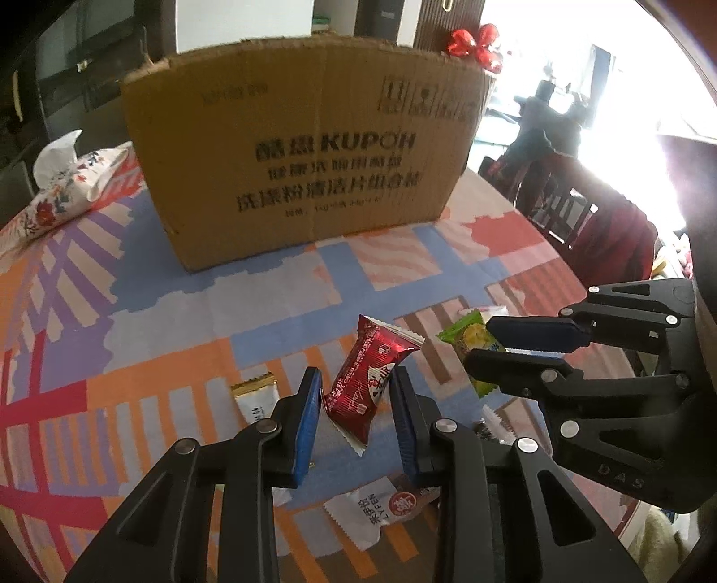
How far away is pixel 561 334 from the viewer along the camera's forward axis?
0.357 feet

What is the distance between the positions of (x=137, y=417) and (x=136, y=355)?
0.143ft

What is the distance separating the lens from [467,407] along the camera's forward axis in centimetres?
15.3

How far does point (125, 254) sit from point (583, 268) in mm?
744

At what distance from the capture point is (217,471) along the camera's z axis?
61 mm

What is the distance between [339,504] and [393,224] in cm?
21.3

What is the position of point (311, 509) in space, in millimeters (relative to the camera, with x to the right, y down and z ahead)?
(-23, 106, 113)

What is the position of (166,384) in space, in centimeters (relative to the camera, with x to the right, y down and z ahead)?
(-11.8, 4.9, 13.7)

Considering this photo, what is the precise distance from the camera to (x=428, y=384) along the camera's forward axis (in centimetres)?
16.0

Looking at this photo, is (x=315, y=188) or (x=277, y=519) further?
(x=315, y=188)

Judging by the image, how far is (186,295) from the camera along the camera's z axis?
0.173 metres

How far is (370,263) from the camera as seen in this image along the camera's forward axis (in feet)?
0.684

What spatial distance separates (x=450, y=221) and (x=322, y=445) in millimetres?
227

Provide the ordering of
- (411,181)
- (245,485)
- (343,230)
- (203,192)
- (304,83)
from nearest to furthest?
1. (245,485)
2. (304,83)
3. (203,192)
4. (411,181)
5. (343,230)

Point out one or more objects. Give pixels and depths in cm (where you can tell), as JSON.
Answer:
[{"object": "gold-edged white packet", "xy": [258, 397], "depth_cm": 13.7}, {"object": "cardboard box", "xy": [305, 162], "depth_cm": 14.7}, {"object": "red seal", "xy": [403, 503], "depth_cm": 10.5}, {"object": "red snack packet", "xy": [370, 381], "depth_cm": 11.6}, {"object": "bench", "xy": [157, 314], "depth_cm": 16.1}, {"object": "floral tissue pack", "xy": [58, 193]}]

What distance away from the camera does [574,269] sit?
0.458 metres

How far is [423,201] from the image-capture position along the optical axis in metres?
0.217

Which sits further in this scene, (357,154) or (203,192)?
(357,154)
